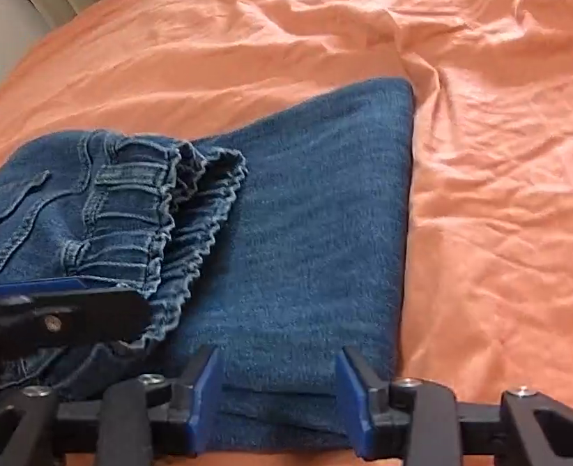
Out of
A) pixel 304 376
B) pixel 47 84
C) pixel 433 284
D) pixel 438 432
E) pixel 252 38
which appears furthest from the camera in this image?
pixel 47 84

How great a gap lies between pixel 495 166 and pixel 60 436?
0.758 ft

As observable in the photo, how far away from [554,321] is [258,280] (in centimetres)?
13.3

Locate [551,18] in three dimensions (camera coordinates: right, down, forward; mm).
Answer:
(177, -142, 294)

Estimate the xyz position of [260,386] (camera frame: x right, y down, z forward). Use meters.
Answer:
(-0.010, 0.058, 0.193)

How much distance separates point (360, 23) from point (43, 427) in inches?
15.13

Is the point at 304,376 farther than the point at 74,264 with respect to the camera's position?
No

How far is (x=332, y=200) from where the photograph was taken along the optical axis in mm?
261

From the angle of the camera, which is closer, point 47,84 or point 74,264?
point 74,264

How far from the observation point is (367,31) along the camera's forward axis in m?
0.379

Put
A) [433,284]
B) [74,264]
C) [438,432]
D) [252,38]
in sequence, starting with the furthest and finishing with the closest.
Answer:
[252,38] → [74,264] → [433,284] → [438,432]

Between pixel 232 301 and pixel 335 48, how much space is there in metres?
0.242

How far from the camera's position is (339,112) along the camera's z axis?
31.4 cm

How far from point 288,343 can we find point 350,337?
2.5 centimetres

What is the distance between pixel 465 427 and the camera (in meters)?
0.085

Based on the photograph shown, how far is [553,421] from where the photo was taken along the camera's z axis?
0.077 meters

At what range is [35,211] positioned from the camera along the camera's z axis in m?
0.323

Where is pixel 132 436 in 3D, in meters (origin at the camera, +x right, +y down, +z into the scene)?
(-0.023, 0.031, 0.073)

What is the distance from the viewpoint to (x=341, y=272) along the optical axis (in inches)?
8.73

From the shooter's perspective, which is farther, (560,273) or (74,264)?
(74,264)

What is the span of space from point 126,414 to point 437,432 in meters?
0.051

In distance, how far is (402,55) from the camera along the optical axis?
1.128 ft

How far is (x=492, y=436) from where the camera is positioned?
8.4 centimetres
